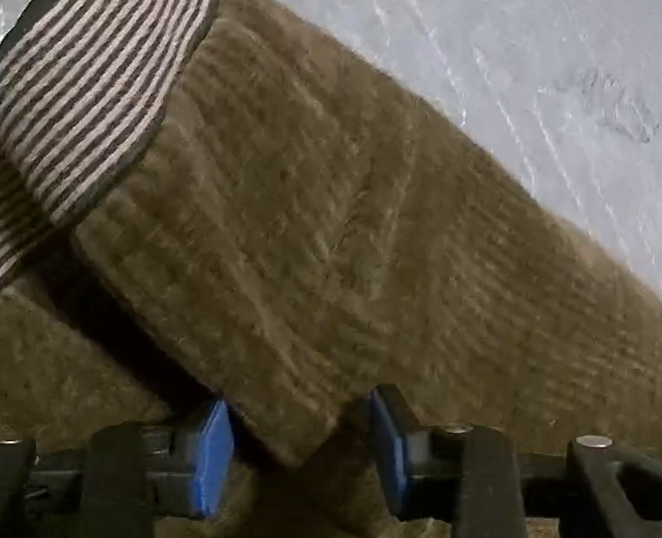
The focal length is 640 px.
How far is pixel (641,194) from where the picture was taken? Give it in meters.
0.416 metres
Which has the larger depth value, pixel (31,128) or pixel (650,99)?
pixel (650,99)
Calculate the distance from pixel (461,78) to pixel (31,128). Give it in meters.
0.270 metres
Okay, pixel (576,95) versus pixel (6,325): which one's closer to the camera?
pixel (6,325)
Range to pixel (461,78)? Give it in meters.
0.339 metres
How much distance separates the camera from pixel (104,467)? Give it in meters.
0.085 metres
